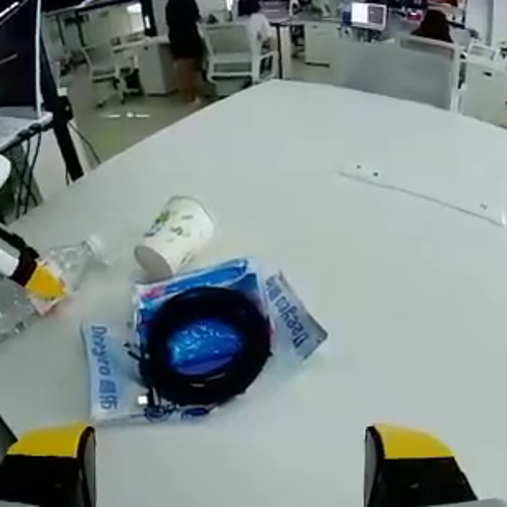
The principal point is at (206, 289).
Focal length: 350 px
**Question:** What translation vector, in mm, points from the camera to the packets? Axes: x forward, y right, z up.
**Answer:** (301, -13, -61)

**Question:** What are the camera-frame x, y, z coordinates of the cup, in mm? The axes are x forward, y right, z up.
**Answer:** (365, -48, 41)

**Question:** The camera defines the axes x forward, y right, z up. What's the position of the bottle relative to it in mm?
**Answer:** (332, -201, -21)

